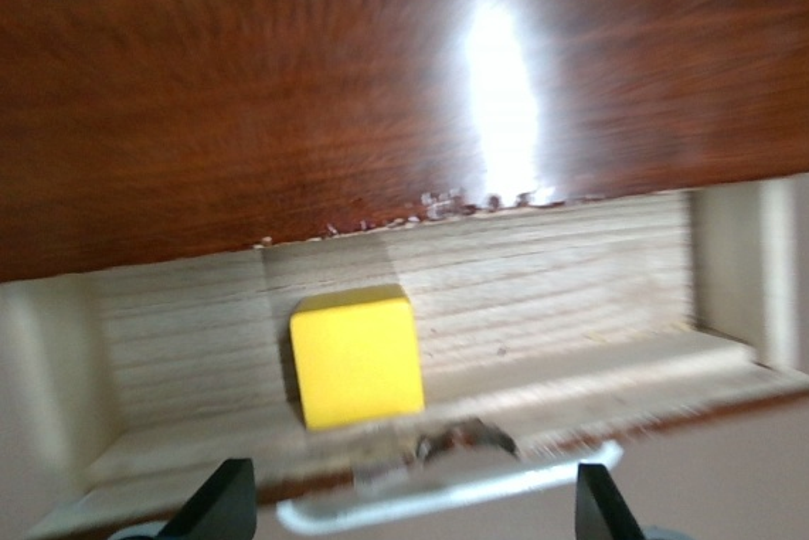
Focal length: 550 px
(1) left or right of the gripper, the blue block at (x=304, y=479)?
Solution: not in the image
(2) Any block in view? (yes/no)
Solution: yes
